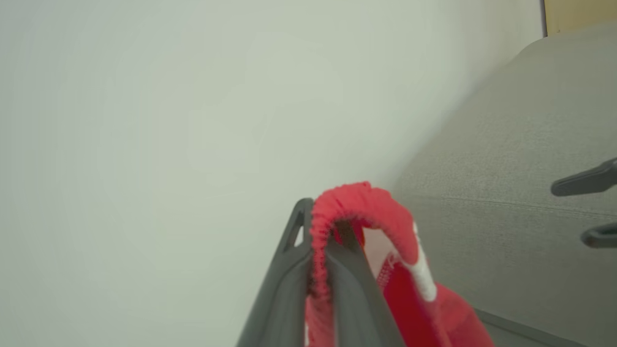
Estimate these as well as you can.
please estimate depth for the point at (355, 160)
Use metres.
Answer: 0.649 metres
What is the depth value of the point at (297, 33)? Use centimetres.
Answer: 52.3 centimetres
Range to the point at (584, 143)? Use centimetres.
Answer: 38.2 centimetres
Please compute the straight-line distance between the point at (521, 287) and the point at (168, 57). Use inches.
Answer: 23.1 inches
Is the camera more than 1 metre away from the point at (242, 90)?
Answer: no
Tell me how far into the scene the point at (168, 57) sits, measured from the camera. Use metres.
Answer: 0.399 metres
